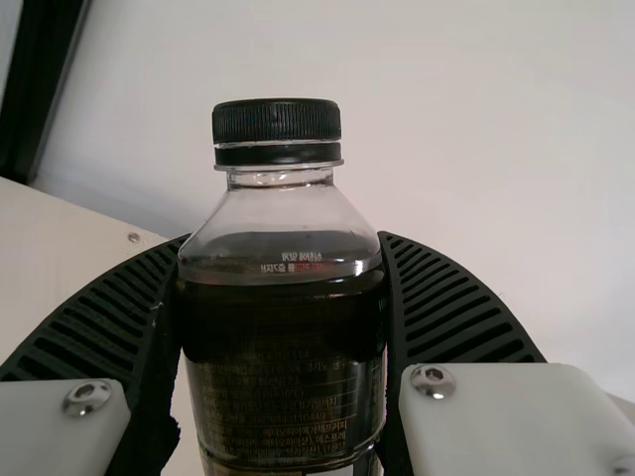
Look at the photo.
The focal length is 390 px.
Quick one: depth of the surface at 274,118? Measure in mm.
Answer:
Approximately 97 millimeters
Quick one: depth of the surface at 558,342? Measure in mm.
Answer:
Approximately 840 millimeters
Quick one: depth of the surface at 600,102? Measure in mm.
Answer:
Approximately 478 millimeters
Quick one: depth of the surface at 187,76? Measure in mm.
Answer:
Approximately 438 millimeters
Quick one: depth of the surface at 596,90? Measure in mm.
Answer:
Approximately 469 millimeters
Quick one: depth of the surface at 290,332? Measure in mm.
Answer:
Approximately 91 millimeters
Less than 870 millimeters between the lens and the surface at 539,201? True or false?
Answer:
True
